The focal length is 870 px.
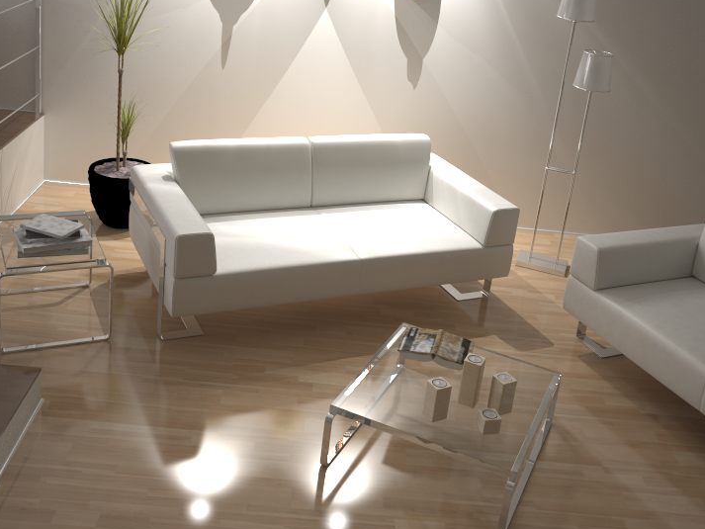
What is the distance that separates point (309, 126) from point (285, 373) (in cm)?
202

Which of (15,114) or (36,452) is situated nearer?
(36,452)

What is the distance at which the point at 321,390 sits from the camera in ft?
12.3

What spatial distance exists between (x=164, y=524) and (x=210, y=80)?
3.02 metres

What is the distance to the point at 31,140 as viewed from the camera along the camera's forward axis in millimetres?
5160

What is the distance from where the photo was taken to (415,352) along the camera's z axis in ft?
11.6

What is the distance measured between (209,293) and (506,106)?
2455 millimetres

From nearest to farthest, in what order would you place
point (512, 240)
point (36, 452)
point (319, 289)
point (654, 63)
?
point (36, 452)
point (319, 289)
point (512, 240)
point (654, 63)

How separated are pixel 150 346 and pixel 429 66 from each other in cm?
245

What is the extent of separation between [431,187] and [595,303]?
117 centimetres

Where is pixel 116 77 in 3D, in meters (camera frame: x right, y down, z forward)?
(-1.45, -1.15, 5.23)

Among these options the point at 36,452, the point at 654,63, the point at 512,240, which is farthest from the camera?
the point at 654,63

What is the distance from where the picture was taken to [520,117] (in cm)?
535

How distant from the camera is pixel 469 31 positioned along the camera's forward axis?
5.11m

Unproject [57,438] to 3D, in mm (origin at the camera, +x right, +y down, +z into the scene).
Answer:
(-1079, 628, 3292)

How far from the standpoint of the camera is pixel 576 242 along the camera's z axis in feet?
13.5

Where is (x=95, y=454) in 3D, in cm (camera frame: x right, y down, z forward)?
(-92, 67, 324)

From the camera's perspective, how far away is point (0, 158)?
471cm

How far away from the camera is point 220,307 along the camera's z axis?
3.86 metres

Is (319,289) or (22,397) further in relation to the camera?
(319,289)

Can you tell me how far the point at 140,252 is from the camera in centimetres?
424

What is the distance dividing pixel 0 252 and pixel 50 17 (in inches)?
59.1
